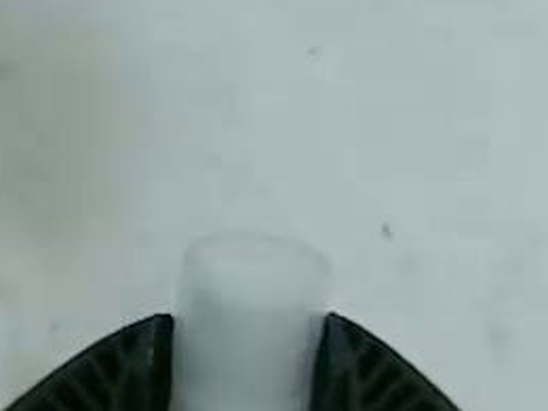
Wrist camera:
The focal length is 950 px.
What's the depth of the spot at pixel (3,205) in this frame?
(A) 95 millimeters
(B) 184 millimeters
(B)
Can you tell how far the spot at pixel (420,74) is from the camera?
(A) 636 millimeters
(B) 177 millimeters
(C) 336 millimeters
(B)
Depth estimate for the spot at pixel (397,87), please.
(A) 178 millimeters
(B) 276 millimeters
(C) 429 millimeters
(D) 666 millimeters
(A)
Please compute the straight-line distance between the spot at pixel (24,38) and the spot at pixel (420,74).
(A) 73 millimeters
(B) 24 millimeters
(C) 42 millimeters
(A)
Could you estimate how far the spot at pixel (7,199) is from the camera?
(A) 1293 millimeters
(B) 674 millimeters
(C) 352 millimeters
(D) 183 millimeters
(D)
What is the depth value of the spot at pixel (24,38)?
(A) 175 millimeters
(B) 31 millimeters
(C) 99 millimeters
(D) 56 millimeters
(A)
